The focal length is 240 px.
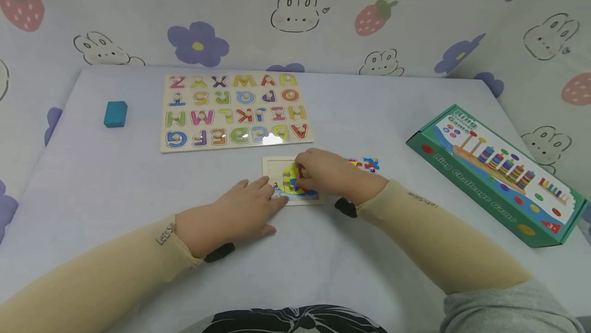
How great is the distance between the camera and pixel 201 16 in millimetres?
461

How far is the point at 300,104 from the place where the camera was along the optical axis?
54.2 cm

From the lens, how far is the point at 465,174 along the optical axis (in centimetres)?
46.7

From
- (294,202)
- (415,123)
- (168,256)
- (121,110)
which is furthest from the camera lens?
(415,123)

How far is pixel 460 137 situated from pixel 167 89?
24.58 inches

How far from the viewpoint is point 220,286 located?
35.2 centimetres

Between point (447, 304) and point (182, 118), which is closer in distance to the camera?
point (447, 304)

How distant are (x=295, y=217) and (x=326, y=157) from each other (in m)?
0.134

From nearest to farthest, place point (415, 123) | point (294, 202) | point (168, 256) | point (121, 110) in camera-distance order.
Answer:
point (168, 256), point (294, 202), point (121, 110), point (415, 123)

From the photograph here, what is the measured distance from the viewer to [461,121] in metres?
0.513

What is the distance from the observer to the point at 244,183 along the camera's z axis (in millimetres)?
395

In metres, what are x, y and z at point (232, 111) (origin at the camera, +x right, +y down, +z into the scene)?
(-0.123, -0.127, 0.511)

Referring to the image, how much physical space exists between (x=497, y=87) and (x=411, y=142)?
372 mm

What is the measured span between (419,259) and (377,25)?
49.7 centimetres

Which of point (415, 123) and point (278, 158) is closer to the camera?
point (278, 158)

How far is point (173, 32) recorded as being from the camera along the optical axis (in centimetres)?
48.3

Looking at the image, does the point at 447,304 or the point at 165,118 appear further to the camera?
the point at 165,118

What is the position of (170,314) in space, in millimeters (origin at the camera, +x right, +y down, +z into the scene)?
(-164, 226, 329)

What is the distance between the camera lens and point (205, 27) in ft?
1.573

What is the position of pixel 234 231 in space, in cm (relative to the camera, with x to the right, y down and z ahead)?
(-6.9, 9.1, 29.7)

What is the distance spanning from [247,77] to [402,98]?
1.315ft

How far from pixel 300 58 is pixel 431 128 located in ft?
1.169

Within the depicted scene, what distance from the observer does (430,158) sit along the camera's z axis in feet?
1.661
